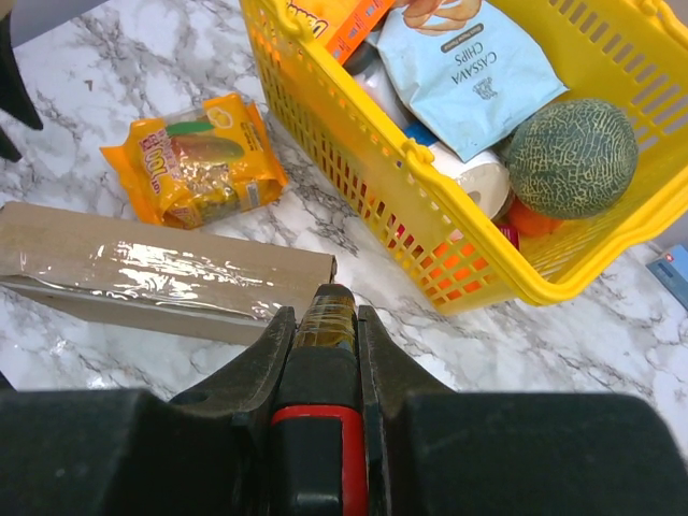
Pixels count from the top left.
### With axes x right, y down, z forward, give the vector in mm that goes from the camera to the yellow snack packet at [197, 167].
-169, -105, 475

